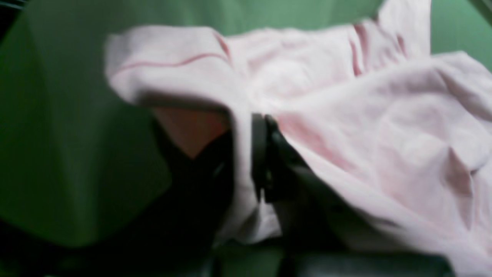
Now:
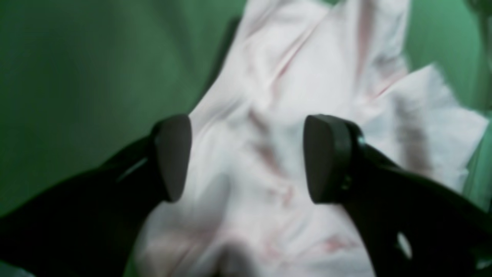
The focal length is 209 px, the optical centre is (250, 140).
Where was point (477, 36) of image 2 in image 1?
out of view
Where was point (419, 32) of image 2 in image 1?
[448, 47]
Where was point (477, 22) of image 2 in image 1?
out of view
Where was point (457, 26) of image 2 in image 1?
out of view
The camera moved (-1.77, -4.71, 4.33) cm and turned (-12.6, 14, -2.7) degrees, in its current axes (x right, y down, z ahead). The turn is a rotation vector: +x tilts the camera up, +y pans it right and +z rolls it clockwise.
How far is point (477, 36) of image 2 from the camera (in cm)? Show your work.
In image 1: out of view, so can't triangulate
Depth by eye ≈ 42.7 cm
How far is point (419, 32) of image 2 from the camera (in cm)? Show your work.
In image 1: (448, 47)
Lens distortion: too large to triangulate
Depth by eye ≈ 32.1 cm
